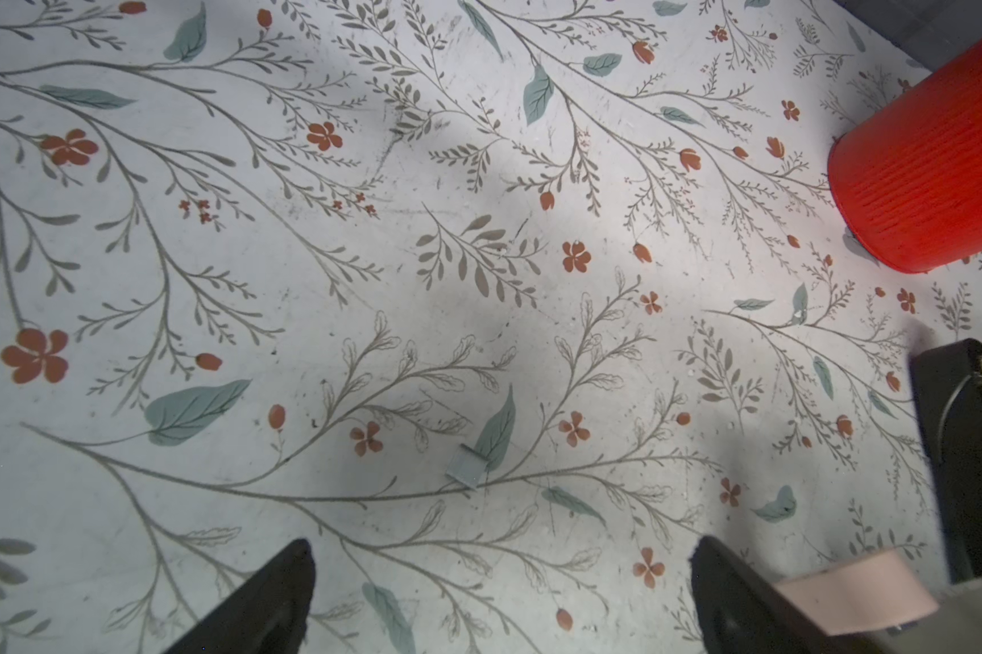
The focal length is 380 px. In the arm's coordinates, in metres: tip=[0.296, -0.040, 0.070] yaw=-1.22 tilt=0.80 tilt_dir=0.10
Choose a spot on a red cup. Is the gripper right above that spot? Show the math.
Red cup: pixel (939, 171)
Where the gripper would land: (460, 528)
Error right in the picture ≈ 0.253 m
Error up in the picture ≈ 0.166 m
Picture right, in the arm's axes = (cos(yaw), sin(yaw)) = (cos(-1.22), sin(-1.22)) = (0.344, -0.939)
Picture up, in the arm's axes = (-sin(yaw), cos(yaw)) = (0.939, 0.344)
Move = error right × picture right + error up × picture up = 0.253 × (0.344, -0.939) + 0.166 × (0.939, 0.344) = (0.243, -0.180) m
Goal = tip + move = (0.296, -0.040) + (0.243, -0.180) = (0.539, -0.220) m
Length of the move = √(0.243² + (-0.180)²) = 0.302 m
Lined up (within 0.02 m)? 0.302 ≥ 0.02, so no
